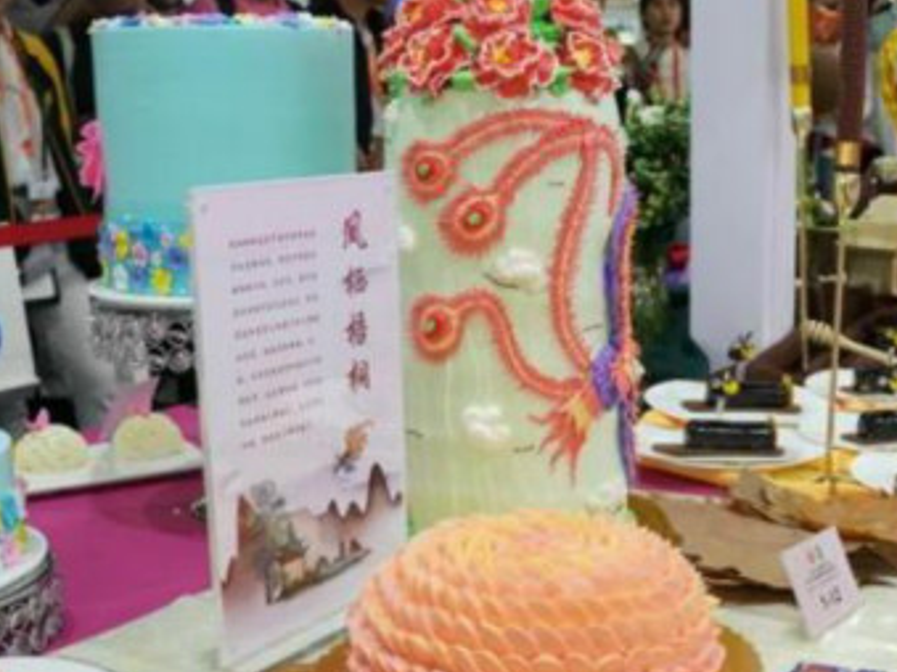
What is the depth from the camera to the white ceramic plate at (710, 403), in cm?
161.9
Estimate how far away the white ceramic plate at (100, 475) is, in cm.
139.7
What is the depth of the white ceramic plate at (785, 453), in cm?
146.9
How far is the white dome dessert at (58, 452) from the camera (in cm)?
139.7
